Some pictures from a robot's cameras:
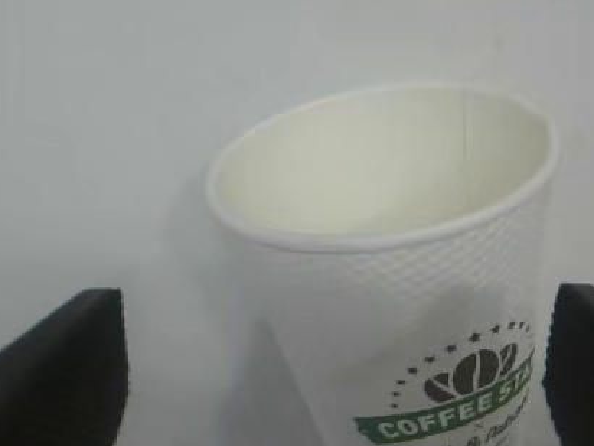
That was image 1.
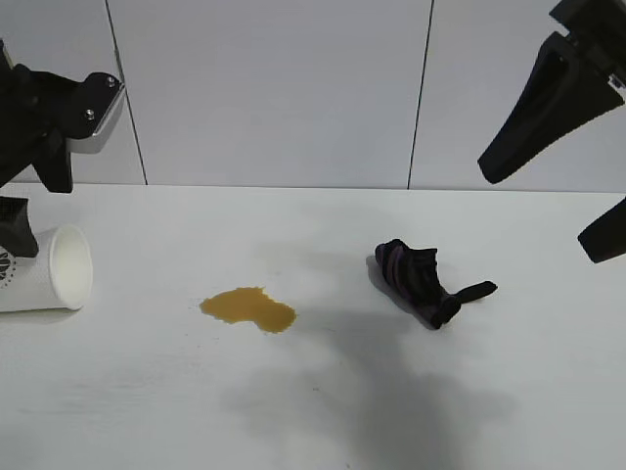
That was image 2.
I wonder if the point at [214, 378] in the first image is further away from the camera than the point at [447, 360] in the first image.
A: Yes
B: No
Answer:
A
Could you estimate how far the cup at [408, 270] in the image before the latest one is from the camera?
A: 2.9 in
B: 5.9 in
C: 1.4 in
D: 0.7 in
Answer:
B
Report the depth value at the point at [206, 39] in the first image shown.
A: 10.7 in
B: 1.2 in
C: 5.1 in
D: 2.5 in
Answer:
A
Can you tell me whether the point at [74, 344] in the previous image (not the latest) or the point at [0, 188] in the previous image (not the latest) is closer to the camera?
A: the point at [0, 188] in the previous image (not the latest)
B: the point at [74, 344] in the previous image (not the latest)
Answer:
B
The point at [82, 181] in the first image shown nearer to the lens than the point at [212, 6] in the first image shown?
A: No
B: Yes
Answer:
A
